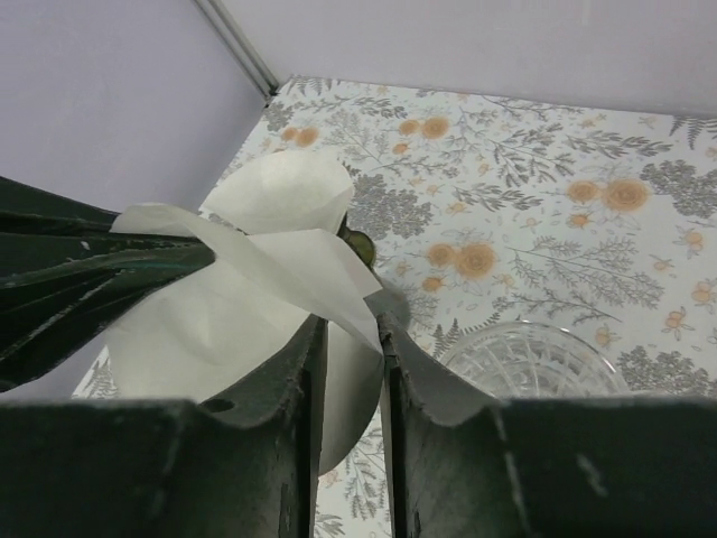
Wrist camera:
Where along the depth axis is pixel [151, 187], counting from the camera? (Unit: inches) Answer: Maybe 29.0 inches.
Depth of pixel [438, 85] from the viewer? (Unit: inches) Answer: I'd estimate 25.3 inches.
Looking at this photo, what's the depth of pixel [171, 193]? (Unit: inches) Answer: It's 30.3 inches away.
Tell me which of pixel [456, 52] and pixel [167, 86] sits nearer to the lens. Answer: Pixel [456, 52] is closer.
